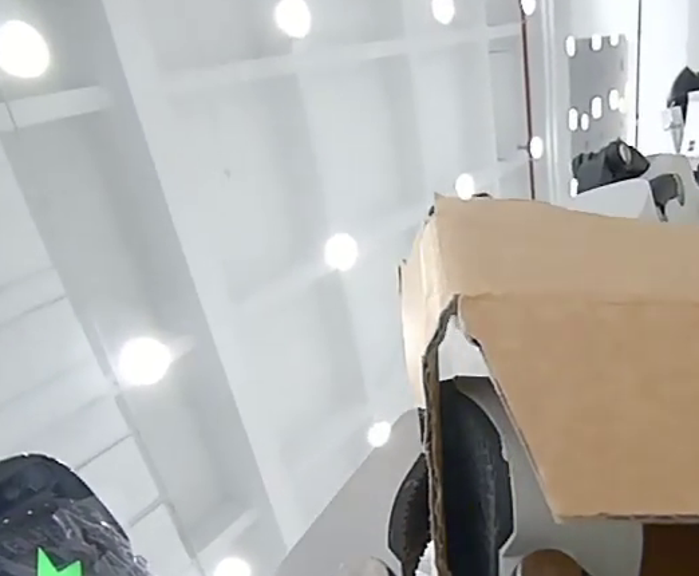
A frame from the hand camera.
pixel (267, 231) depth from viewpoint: 5.10 metres
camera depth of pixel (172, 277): 4.61 metres
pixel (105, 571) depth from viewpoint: 0.50 metres
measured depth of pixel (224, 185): 4.89 metres
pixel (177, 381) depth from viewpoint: 4.71 metres
